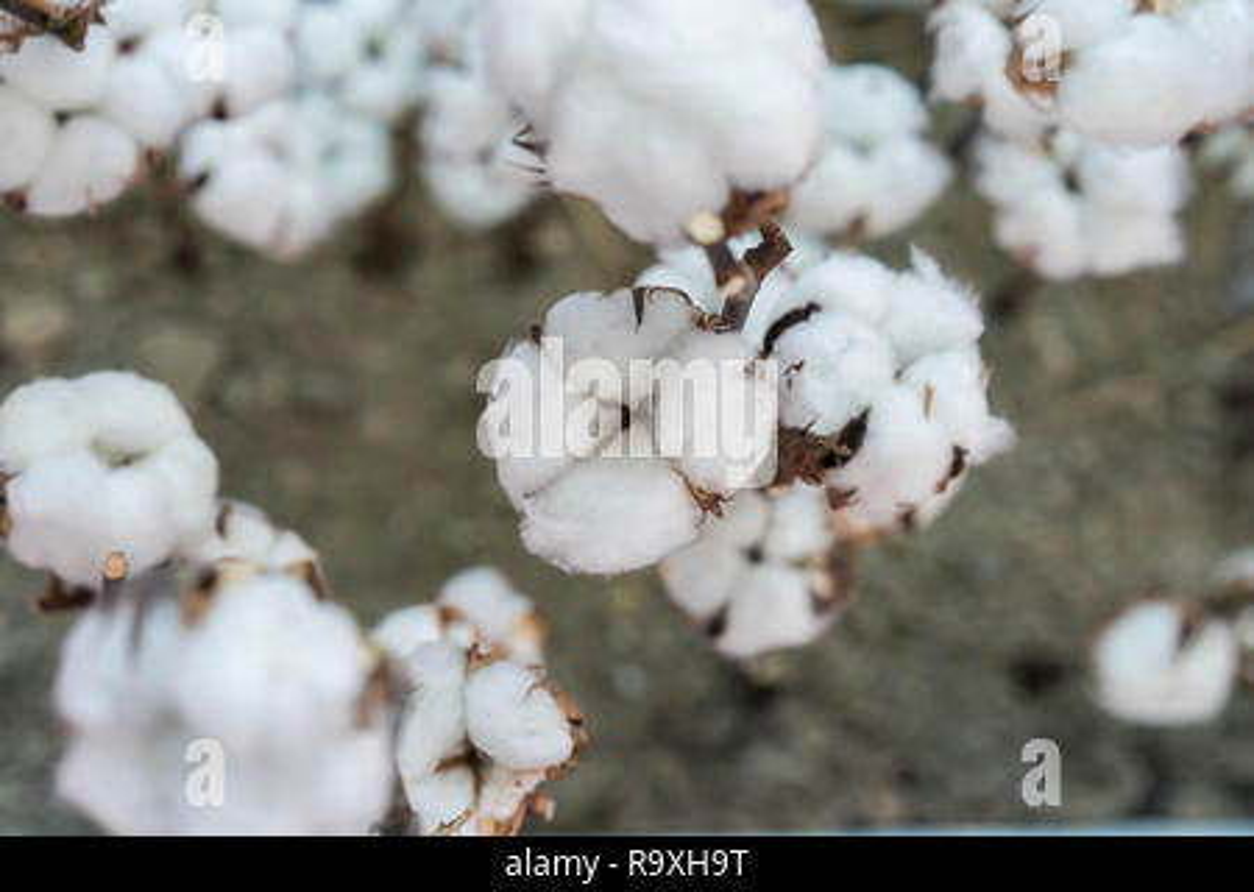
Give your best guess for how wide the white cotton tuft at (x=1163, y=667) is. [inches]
About 2.3 inches across.
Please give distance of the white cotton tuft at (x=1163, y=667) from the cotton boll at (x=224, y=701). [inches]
Somewhere around 19.1 inches.
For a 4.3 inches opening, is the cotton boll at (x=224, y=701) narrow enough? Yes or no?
yes
